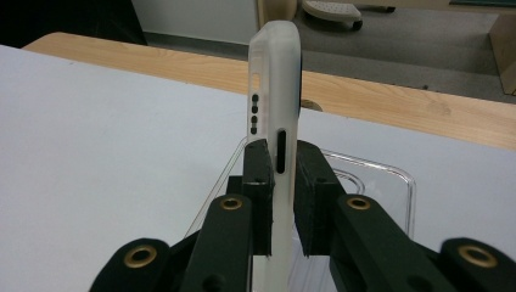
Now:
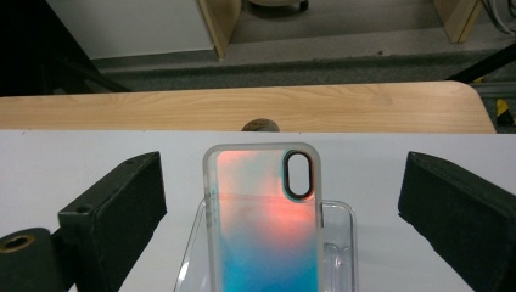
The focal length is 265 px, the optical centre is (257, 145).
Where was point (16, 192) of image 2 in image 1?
[52, 112]
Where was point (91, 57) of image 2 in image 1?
[144, 29]
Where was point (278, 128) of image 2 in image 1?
[321, 110]
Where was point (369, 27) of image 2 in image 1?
[419, 60]
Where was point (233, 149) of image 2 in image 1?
hidden
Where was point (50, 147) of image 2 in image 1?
[93, 80]
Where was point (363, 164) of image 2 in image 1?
[411, 161]
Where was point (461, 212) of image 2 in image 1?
on the gripper
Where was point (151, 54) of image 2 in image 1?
[198, 38]
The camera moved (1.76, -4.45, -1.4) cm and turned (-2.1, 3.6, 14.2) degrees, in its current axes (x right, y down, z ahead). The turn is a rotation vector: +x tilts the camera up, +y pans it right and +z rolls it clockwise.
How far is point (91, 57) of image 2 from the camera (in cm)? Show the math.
In image 1: (144, 29)
Lens distortion: small
Without the rotation = (144, 29) rotated by (2.1, -3.6, -14.2) degrees = (94, 48)
Disparity in y = 48 − 57 = -9 px, too small to triangulate
Depth by eye ≈ 159.2 cm
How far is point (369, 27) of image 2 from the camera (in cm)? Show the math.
In image 1: (419, 60)
Lens distortion: small
Without the rotation = (419, 60) rotated by (2.1, -3.6, -14.2) degrees = (373, 18)
Disparity in y = 18 − 27 = -9 px, too small to triangulate
Depth by eye ≈ 142.9 cm
